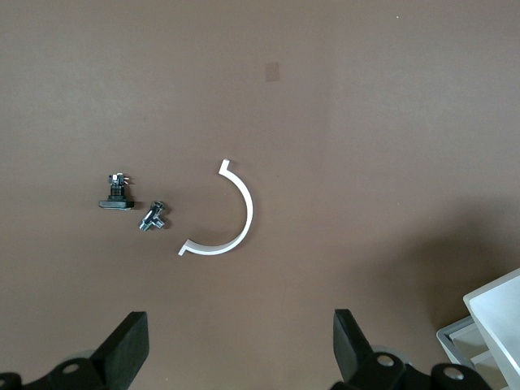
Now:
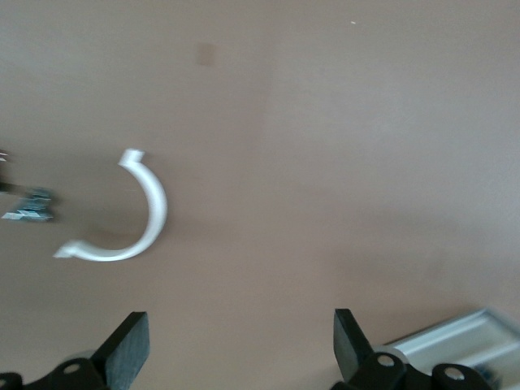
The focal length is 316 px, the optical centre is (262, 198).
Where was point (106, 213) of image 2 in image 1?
[208, 215]
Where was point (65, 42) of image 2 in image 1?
[164, 85]
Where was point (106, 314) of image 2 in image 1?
[216, 301]
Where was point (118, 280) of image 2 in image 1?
[223, 271]
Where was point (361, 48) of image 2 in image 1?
[409, 37]
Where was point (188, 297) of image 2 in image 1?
[282, 280]
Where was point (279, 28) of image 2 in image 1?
[331, 36]
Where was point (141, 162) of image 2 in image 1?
[232, 169]
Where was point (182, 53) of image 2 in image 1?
[253, 74]
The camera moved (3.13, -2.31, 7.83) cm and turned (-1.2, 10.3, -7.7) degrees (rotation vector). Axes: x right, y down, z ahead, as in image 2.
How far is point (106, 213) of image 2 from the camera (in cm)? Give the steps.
Same point in image 1: (208, 215)
Lens distortion: small
With the camera's turn undone = (208, 215) rotated by (1.2, -10.3, 7.7) degrees = (146, 197)
Disparity in x = 146 − 106 = 40 px
Pixels from centre = 146 − 262 = -116 px
Depth = (focal length × move right − pixels from centre × move ahead) ÷ disparity = (316 × 3.13 − (-116) × 7.83) ÷ 40 = (989.08 − (-908.28)) ÷ 40 = 1897.36 ÷ 40 = 47.4 cm
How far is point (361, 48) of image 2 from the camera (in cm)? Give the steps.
Same point in image 1: (409, 37)
Lens distortion: small
With the camera's turn undone = (409, 37) rotated by (1.2, -10.3, 7.7) degrees = (365, 56)
Disparity in y = 56 − 48 = 8 px, too small to triangulate
Depth ≈ 45.4 cm
